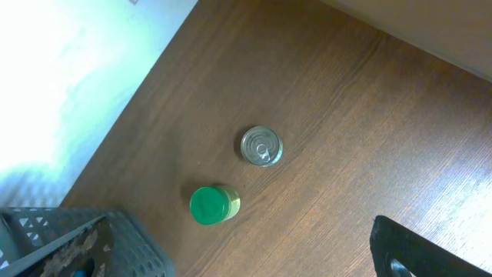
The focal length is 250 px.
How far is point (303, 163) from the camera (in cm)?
46.6
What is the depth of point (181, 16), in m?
0.597
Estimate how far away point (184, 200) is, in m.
0.538
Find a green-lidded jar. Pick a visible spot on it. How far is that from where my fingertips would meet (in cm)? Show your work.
Where the fingertips would meet: at (243, 229), depth ≈ 9.5 cm
Green-lidded jar: at (216, 201), depth ≈ 42.2 cm
Forward = object depth − fingertip depth = 42.2 − 9.5 = 32.7 cm
Right of the fingertips ≈ -4.6 cm
Down from the fingertips ≈ 7.3 cm
Total distance = √(forward² + right² + down²) = √(32.7² + (-4.6)² + 7.3²) = 33.8 cm
